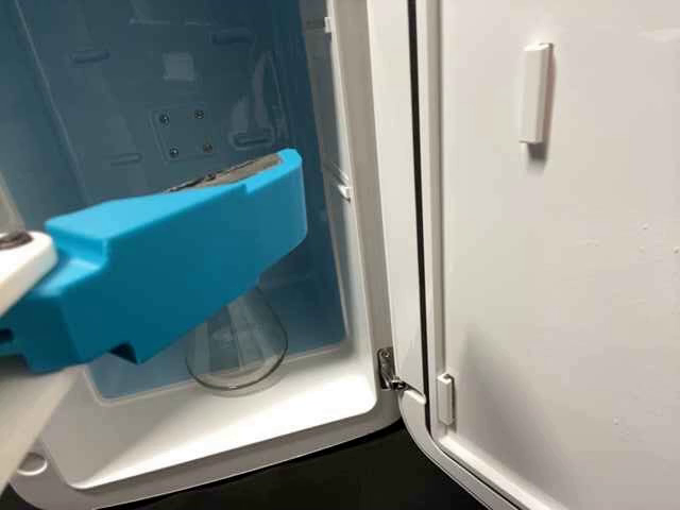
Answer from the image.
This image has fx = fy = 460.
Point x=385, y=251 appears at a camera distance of 27.6 cm.
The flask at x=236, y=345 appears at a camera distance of 39.3 cm.
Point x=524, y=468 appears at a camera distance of 25.1 cm.
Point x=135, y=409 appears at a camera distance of 36.2 cm.
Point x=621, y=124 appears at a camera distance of 15.4 cm.
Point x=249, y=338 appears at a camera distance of 39.1 cm.
